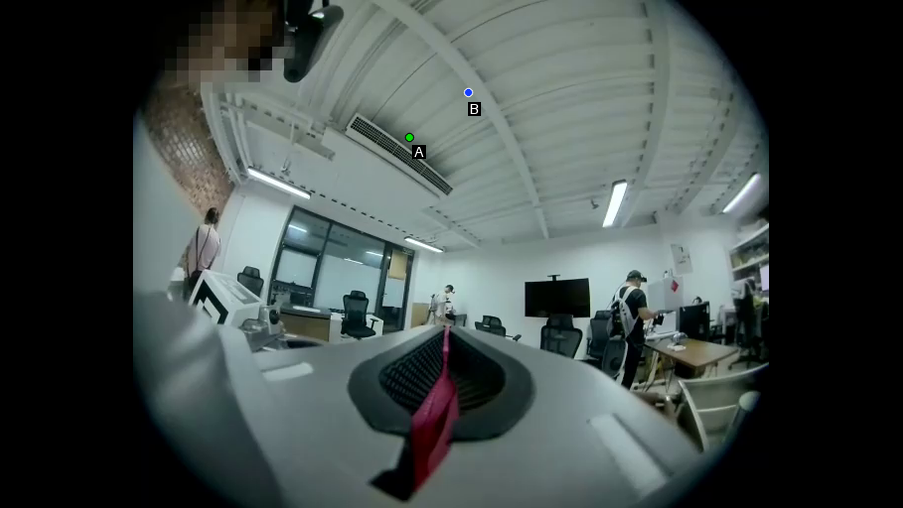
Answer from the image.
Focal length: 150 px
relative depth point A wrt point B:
0.48 m.
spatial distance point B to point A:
0.85 m.
